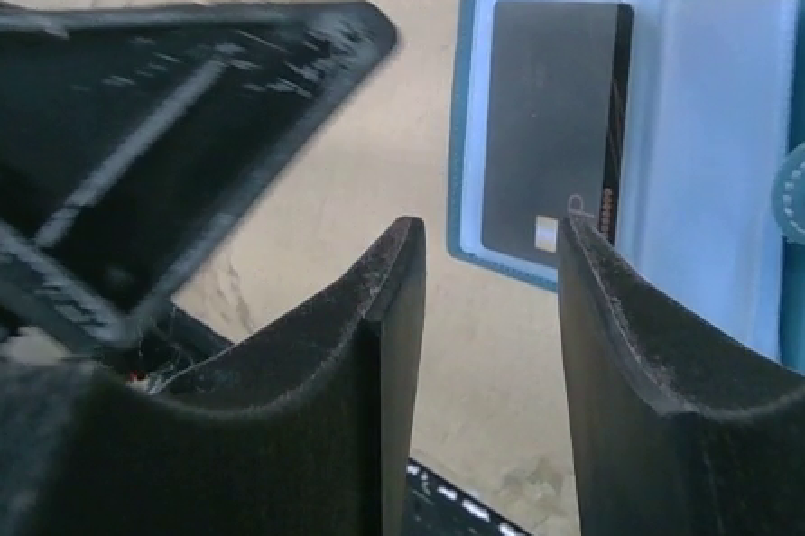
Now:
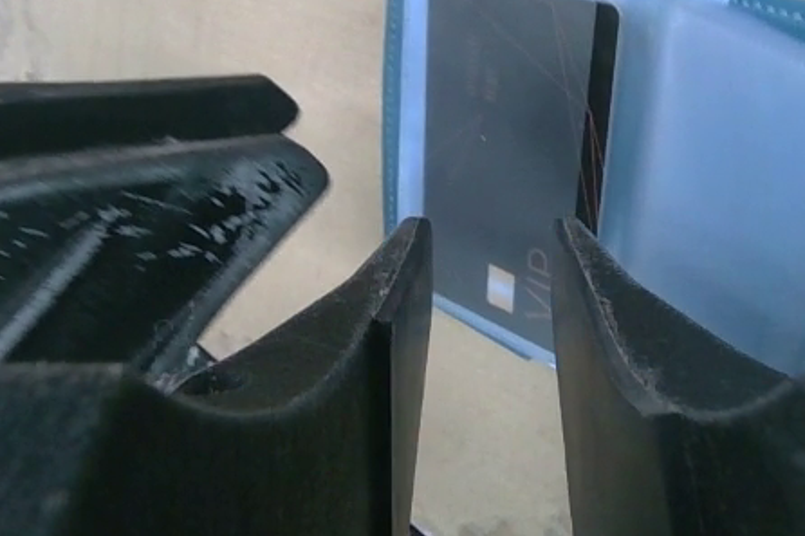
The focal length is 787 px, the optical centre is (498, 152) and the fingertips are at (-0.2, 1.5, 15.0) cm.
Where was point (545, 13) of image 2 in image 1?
[581, 16]
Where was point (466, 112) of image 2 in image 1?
[521, 99]
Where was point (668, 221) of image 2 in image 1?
[671, 163]
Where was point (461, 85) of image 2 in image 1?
[517, 79]
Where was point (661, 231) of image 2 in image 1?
[666, 175]
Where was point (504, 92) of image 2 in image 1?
[550, 79]
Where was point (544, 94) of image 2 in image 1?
[580, 75]
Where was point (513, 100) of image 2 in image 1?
[557, 83]
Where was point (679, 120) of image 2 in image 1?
[677, 74]
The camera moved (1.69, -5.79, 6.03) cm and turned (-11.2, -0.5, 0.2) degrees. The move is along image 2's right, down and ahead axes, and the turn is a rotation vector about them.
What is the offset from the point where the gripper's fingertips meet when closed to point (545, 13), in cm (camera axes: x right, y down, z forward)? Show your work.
Match in image 1: (581, 16)
Lens distortion: small
Without the rotation = (581, 16) rotated by (11.2, 0.5, -0.2) degrees = (592, -151)
Disparity in y = -151 - 13 = -164 px
Pixels from centre = -151 - 152 = -303 px
Depth = (focal length × move down - pixels from centre × move ahead) / disparity = (787 × (-5.79) - (-303) × 6.03) / (-164) = (-4556.73 - (-1827.09)) / (-164) = -2729.64 / (-164) = 16.6 cm
Right of the camera = (x - centre x) × depth / focal length = (545 - 498) × 16.6 / 787 = 1.0 cm
Down from the camera = (y - centre y) × depth / focal length = (13 - 152) × 16.6 / 787 = -2.9 cm
Offset = (right, down, depth) - fingertips = (1.0, -2.9, 16.6) - (-0.2, 1.5, 15.0) = (1.2, -4.4, 1.6) cm
Between the fingers? no
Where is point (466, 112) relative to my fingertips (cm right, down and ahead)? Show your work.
Match in image 1: (521, 99)
Lens distortion: small
Without the rotation = (521, 99) rotated by (11.2, 0.5, -0.2) degrees = (528, -60)
Disparity in y = -60 - 112 = -172 px
Pixels from centre = -60 - 152 = -212 px
Depth = (focal length × move down - pixels from centre × move ahead) / disparity = (787 × (-5.79) - (-212) × 6.03) / (-172) = (-4556.73 - (-1278.36)) / (-172) = -3278.37 / (-172) = 19.1 cm
Right of the camera = (x - centre x) × depth / focal length = (466 - 498) × 19.1 / 787 = -0.8 cm
Down from the camera = (y - centre y) × depth / focal length = (112 - 152) × 19.1 / 787 = -1.0 cm
Offset = (right, down, depth) - fingertips = (-0.8, -1.0, 19.1) - (-0.2, 1.5, 15.0) = (-0.6, -2.5, 4.1) cm
Between the fingers? no
